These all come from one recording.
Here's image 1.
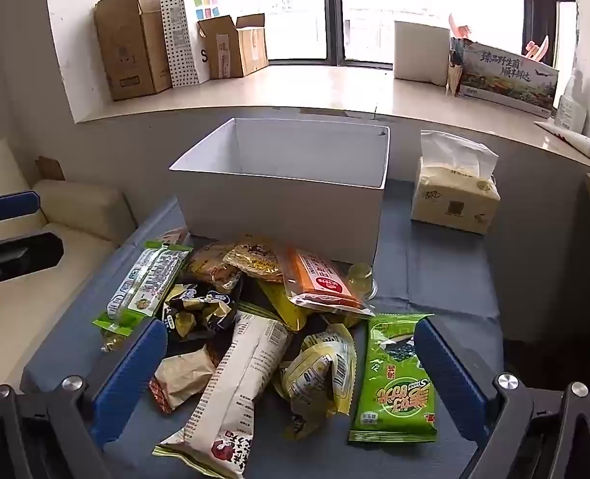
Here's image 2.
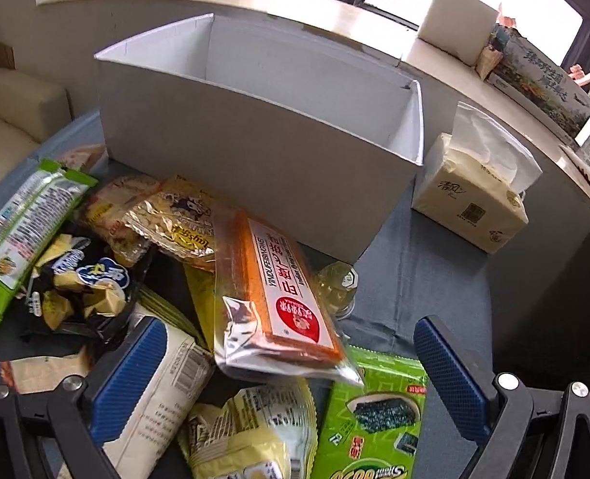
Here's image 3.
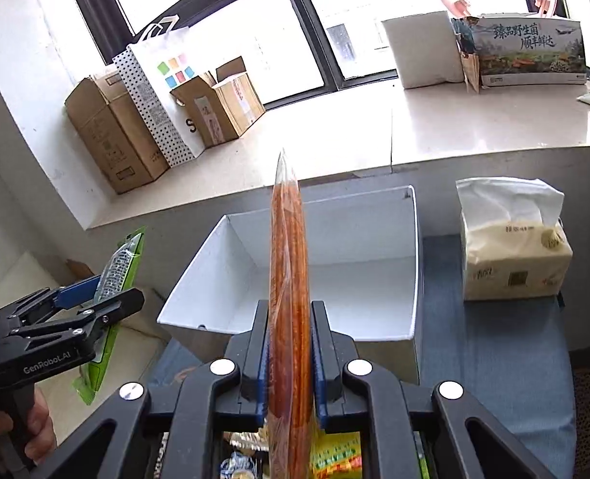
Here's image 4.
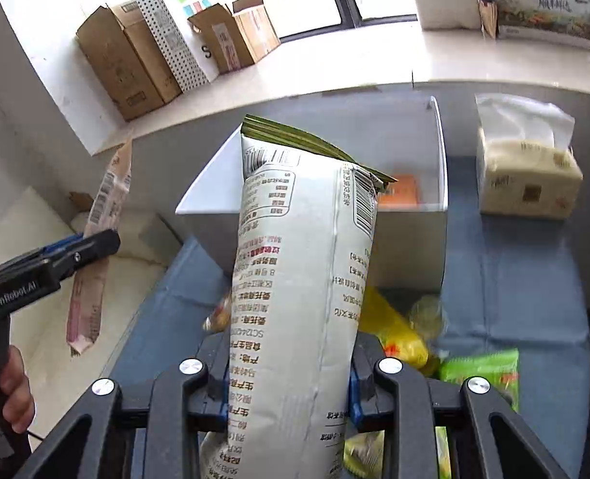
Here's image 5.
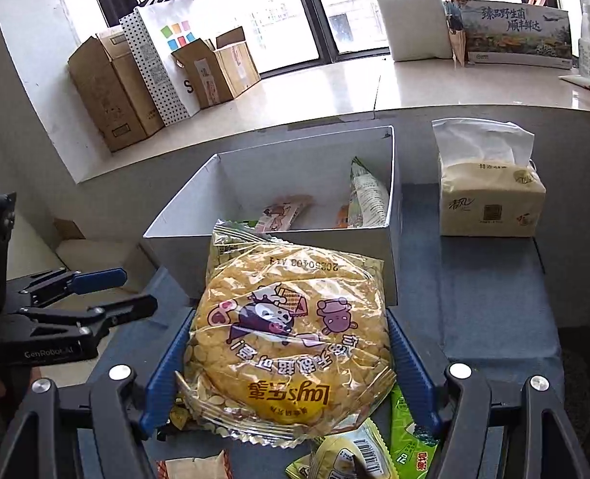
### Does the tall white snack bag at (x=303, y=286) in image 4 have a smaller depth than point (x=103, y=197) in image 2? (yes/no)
yes

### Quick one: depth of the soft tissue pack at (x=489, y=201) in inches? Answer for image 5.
11.2

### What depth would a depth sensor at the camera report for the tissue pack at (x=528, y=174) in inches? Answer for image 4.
9.8

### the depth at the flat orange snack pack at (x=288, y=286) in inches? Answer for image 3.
3.7

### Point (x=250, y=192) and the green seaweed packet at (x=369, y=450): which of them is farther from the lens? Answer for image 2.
point (x=250, y=192)

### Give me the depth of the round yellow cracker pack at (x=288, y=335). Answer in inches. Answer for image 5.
3.8

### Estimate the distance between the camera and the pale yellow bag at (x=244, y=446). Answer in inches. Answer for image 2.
4.3

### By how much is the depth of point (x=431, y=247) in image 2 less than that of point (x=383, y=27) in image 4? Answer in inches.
13.4

